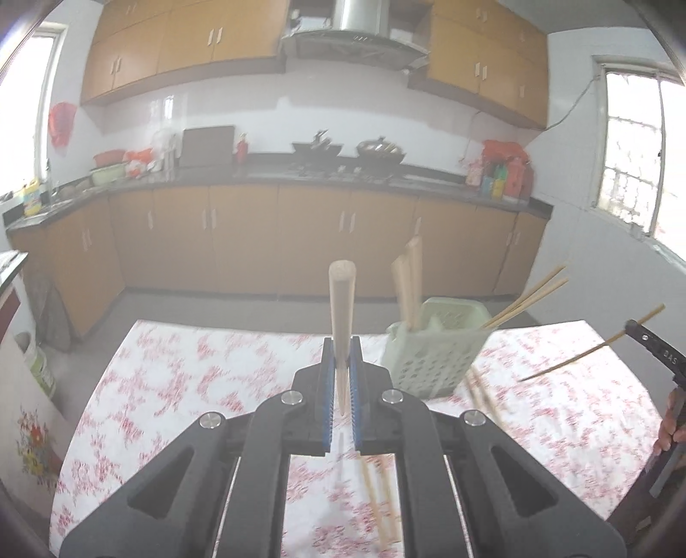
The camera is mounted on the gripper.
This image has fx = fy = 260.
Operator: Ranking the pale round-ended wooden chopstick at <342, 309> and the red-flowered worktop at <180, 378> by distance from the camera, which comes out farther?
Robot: the red-flowered worktop
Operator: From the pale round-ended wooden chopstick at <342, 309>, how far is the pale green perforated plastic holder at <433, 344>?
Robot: 22.8 centimeters
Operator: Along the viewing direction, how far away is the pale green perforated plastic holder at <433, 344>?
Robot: 28.9 centimeters
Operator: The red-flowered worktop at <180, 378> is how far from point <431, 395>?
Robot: 37.6 centimeters
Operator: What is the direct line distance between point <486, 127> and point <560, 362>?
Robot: 202.3 centimeters
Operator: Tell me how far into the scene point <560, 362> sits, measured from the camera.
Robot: 42.7 centimeters
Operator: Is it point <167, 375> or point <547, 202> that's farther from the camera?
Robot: point <547, 202>
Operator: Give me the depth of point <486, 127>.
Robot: 167.7 centimeters
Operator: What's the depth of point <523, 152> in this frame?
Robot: 158.6 centimeters
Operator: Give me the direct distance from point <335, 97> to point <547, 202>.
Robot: 174.5 centimeters
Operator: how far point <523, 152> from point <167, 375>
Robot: 244.6 centimeters
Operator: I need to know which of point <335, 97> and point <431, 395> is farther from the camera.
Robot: point <335, 97>
